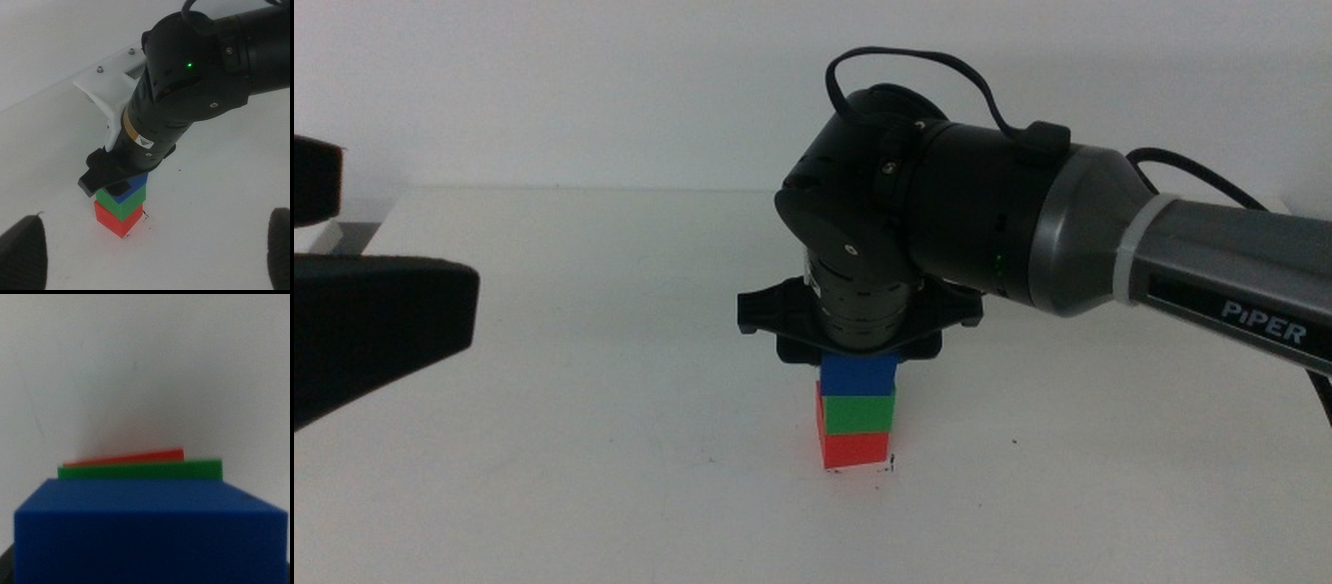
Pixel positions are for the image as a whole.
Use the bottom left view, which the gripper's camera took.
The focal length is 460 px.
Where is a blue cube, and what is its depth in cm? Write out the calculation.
Pixel: (149, 561)
Edge pixels: (14, 560), (285, 560)
Size in the image = 285 - 14 = 271 px
Physical size ≈ 5.8 cm
Distance from the camera = focal length · physical size / size in the image = 460 · 5.8 / 271 = 9.8 cm
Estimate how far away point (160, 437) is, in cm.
23.8
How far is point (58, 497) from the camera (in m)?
0.123
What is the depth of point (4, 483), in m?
0.232
